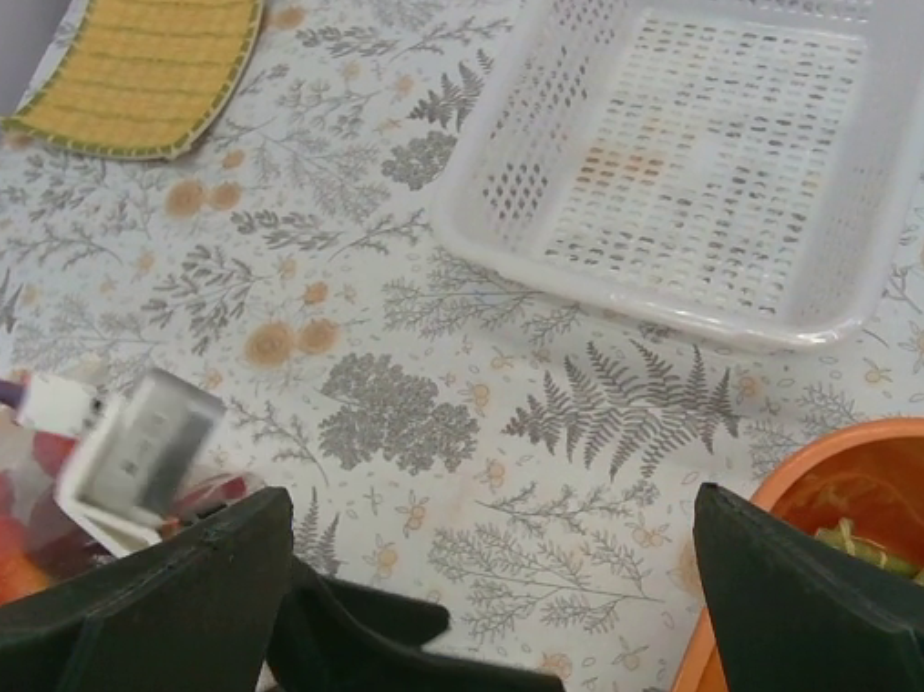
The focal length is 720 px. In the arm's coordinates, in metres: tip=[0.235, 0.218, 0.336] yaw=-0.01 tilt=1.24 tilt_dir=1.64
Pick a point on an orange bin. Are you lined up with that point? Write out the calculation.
Orange bin: pixel (921, 485)
Where the gripper would land if lowered vertically: (614, 621)
Offset right in the picture ≈ 0.151 m
Offset up in the picture ≈ 0.048 m
Picture right, in the arm's axes = (cos(yaw), sin(yaw)) = (cos(-0.01), sin(-0.01)) = (1.000, -0.010)
Picture up, in the arm's axes = (-sin(yaw), cos(yaw)) = (0.010, 1.000)
Move = offset right × picture right + offset up × picture up = 0.151 × (1.000, -0.010) + 0.048 × (0.010, 1.000) = (0.151, 0.046) m
Target = tip + move = (0.235, 0.218) + (0.151, 0.046) = (0.386, 0.264) m
Length of the move = √(0.151² + 0.046²) = 0.158 m
Lined up (within 0.02 m)? 0.158 ≥ 0.02, so no
